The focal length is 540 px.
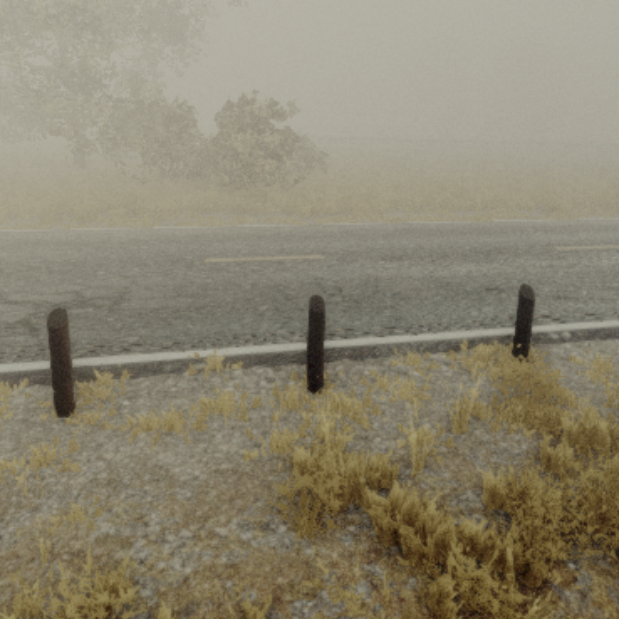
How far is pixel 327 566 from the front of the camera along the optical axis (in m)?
3.97

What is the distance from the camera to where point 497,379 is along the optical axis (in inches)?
253

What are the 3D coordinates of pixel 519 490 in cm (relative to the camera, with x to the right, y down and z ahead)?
(163, 136, 436)

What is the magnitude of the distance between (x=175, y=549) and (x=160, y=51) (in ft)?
78.7

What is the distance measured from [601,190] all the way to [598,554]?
69.3 ft

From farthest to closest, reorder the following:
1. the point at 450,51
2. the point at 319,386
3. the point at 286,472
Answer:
the point at 450,51, the point at 319,386, the point at 286,472

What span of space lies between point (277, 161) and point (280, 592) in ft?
52.3

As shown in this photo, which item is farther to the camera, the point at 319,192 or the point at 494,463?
the point at 319,192

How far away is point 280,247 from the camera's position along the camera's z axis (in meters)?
11.0

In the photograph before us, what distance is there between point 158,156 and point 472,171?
15151 mm

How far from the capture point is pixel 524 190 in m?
20.4

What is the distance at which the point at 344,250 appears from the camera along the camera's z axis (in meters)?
10.8

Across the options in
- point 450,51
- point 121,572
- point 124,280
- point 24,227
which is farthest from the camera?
point 450,51

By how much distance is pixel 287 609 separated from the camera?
3.69 m

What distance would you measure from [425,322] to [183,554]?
4.58 meters

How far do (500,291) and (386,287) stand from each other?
188 cm

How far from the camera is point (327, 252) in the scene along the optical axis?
419 inches

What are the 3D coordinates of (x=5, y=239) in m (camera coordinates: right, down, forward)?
(-6.36, -1.55, 11.34)

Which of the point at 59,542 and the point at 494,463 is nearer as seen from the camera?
the point at 59,542

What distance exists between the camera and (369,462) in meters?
4.69

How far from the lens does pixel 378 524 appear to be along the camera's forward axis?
13.4ft

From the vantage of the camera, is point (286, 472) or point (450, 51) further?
point (450, 51)

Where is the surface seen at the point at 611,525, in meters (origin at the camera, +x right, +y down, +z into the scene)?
(2.24, 1.56, 4.19)
